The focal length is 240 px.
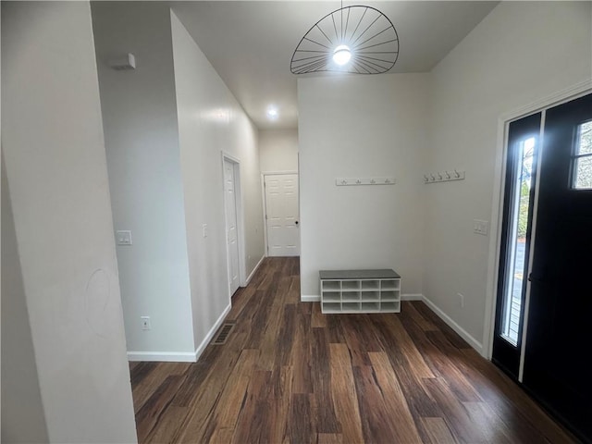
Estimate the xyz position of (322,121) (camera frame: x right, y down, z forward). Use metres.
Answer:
(0.34, -1.31, 3.13)

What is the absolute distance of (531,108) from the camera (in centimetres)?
170

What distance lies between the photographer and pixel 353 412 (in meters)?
1.65

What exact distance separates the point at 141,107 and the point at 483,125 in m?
2.99

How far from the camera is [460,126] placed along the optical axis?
2.47m

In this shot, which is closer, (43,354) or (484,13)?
(43,354)

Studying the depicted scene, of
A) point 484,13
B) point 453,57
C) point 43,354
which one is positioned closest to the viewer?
point 43,354

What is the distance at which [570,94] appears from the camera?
1454 mm

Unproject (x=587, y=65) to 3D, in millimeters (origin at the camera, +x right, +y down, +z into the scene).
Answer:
(1664, -894, 1369)

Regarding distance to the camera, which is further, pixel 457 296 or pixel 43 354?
pixel 457 296

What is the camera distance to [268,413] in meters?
1.67

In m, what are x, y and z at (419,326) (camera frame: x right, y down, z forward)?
(1.38, 1.17, 2.68)

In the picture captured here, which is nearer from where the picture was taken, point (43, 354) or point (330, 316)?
point (43, 354)

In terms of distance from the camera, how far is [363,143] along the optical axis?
10.3 feet

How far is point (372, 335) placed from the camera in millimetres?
2555

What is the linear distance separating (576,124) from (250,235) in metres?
4.09

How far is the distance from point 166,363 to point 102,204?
2.02 metres

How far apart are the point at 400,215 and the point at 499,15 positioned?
2054mm

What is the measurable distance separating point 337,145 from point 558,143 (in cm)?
204

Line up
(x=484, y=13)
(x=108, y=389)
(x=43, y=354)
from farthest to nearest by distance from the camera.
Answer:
(x=484, y=13)
(x=108, y=389)
(x=43, y=354)

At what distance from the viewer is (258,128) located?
543 cm

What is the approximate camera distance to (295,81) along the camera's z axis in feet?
10.5

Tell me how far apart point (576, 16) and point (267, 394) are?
10.4 ft
